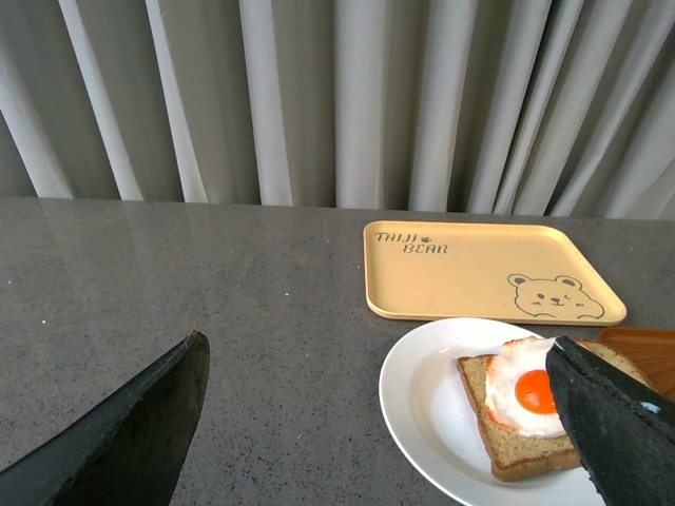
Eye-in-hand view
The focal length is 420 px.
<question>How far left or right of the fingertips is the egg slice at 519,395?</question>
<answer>13.3 centimeters to the right</answer>
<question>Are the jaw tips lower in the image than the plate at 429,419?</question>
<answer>no</answer>
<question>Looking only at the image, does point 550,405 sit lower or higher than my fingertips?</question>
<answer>lower</answer>
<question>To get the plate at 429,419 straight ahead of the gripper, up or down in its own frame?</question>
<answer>down</answer>
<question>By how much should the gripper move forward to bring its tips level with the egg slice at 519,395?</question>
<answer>15.1 centimeters</answer>
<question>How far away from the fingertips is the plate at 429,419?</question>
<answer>30.2 centimeters</answer>
